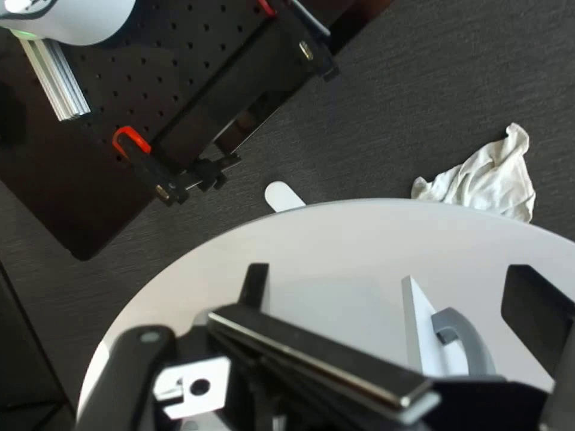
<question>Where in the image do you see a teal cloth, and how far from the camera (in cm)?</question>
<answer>There isn't a teal cloth in this view.</answer>
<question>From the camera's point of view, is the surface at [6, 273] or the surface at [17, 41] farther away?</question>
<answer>the surface at [6, 273]</answer>
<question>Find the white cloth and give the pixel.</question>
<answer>[486, 179]</answer>
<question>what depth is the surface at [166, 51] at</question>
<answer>48.5 centimetres</answer>
